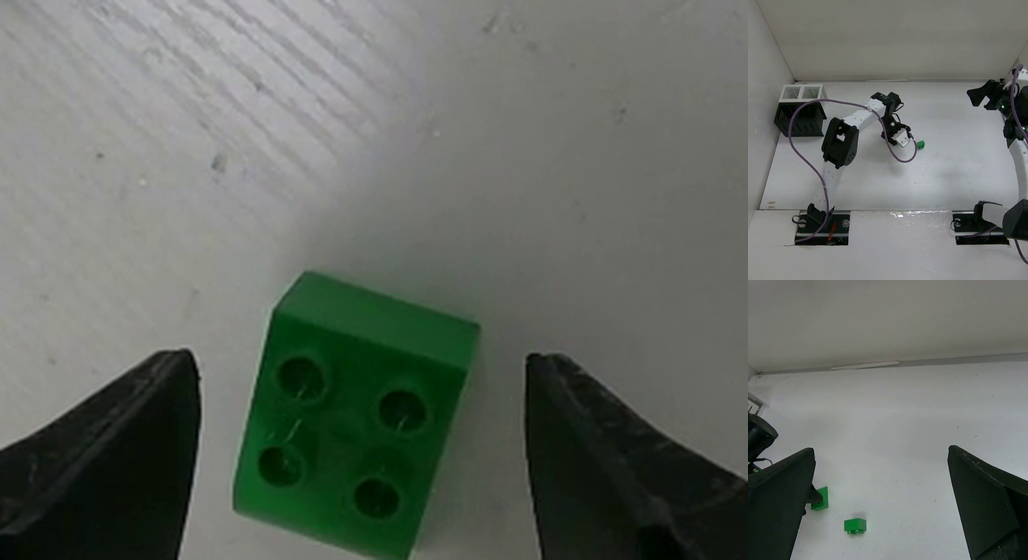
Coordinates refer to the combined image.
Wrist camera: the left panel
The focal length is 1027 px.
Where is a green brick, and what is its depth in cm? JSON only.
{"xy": [354, 451], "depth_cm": 16.4}
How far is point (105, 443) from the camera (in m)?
0.108
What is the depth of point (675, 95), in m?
0.155
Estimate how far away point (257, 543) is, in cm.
19.4
